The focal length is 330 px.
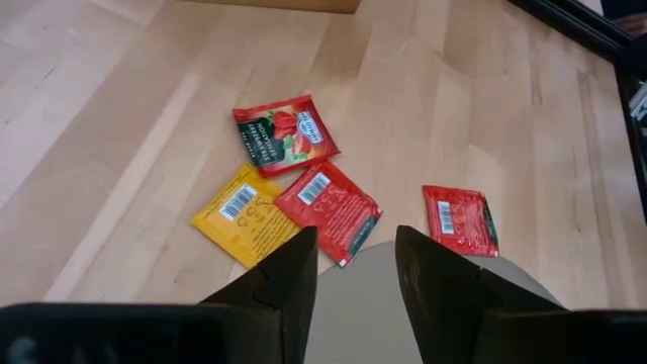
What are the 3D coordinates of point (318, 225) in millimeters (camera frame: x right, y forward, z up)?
(-6, 253, -31)

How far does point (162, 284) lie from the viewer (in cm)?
20.7

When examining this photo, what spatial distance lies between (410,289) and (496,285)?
0.091ft

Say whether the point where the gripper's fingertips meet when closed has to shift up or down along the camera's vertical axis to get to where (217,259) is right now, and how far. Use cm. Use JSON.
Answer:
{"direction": "down", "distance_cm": 3.2}

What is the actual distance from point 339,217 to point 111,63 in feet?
0.706

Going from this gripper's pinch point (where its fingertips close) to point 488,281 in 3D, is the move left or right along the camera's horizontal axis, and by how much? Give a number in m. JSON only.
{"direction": "right", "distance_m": 0.024}

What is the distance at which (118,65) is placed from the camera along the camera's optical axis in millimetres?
254

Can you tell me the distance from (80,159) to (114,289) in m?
0.092

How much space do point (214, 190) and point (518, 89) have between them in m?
0.399

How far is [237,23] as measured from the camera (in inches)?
12.23

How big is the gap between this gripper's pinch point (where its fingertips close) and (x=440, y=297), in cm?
4.0

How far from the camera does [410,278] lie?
0.090m

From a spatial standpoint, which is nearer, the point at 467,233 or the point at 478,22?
the point at 467,233

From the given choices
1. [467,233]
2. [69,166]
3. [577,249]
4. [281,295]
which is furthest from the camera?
[577,249]

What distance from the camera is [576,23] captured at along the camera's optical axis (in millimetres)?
505

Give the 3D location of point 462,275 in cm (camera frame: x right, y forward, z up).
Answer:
(2.9, 7.1, -2.0)

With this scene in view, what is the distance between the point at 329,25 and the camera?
0.351m

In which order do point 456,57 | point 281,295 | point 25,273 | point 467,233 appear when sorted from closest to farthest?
point 281,295 < point 25,273 < point 467,233 < point 456,57

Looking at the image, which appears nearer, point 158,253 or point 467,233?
point 158,253

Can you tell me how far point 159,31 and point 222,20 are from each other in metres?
0.059

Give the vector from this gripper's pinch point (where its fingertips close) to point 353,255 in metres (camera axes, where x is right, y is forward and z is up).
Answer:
(0.011, 0.146, -0.036)

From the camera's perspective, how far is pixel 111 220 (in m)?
0.211

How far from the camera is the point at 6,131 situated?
210 mm

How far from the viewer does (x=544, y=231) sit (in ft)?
1.127

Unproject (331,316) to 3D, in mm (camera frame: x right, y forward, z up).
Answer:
(3, 235, -95)

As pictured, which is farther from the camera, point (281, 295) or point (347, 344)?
point (347, 344)

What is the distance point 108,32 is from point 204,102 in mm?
95
